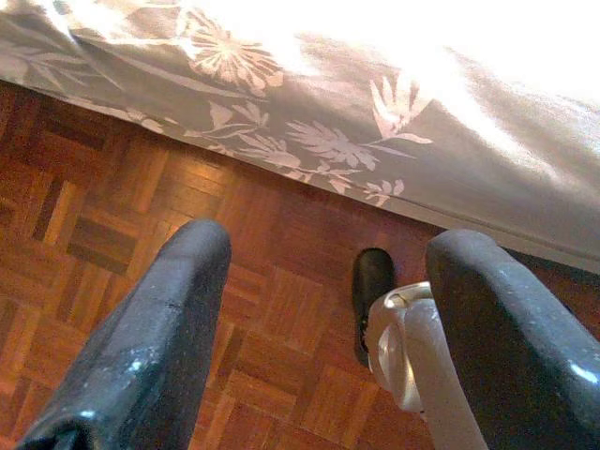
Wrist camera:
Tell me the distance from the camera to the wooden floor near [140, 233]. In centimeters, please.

71.3

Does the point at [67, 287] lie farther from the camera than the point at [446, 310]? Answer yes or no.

Yes.

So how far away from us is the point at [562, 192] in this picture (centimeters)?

27.3

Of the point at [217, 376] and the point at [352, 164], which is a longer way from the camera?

point at [217, 376]

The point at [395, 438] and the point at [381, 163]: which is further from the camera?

point at [395, 438]

